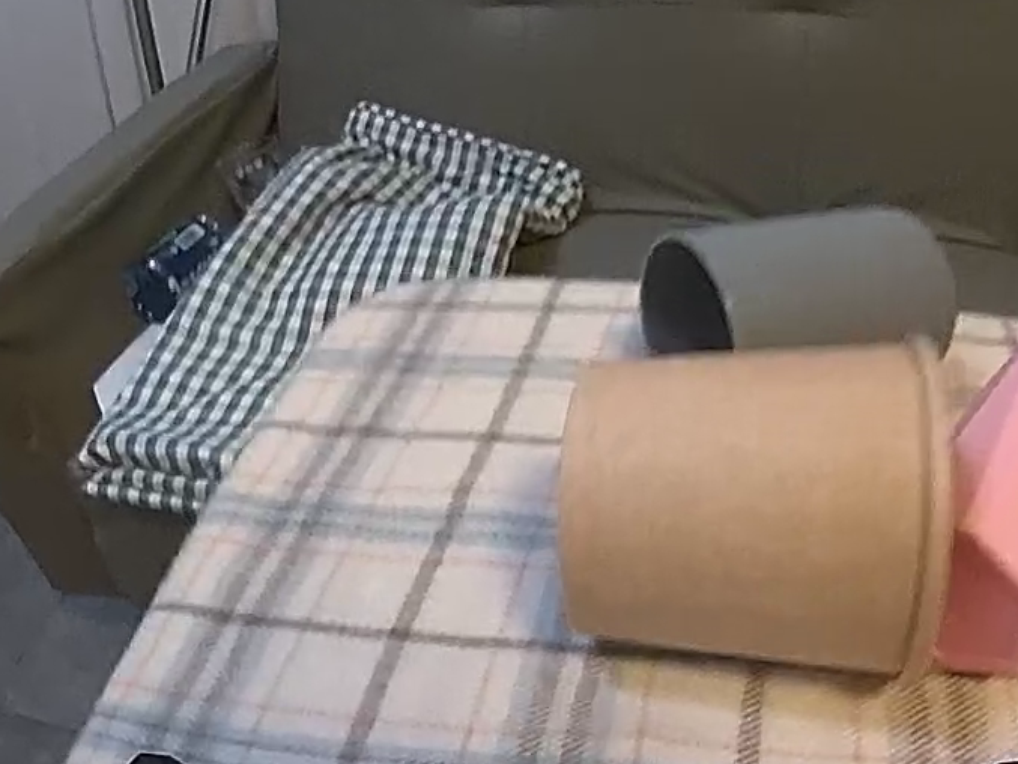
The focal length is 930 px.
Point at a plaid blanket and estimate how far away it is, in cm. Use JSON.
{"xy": [376, 209], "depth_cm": 80.1}
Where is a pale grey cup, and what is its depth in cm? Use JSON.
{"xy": [860, 271], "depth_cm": 29.7}
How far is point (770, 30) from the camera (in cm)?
83.1
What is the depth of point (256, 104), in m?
0.948
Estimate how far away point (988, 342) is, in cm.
37.6
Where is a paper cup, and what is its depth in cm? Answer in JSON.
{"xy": [761, 509], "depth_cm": 20.1}
